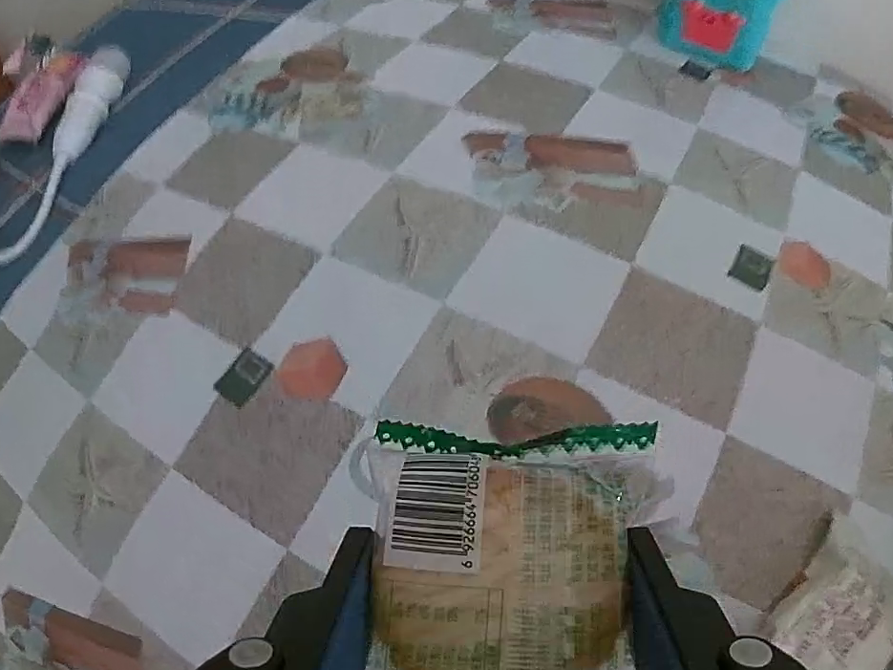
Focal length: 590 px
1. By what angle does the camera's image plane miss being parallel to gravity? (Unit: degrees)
59°
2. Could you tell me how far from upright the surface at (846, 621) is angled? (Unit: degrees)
57°
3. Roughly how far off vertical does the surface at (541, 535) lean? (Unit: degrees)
85°
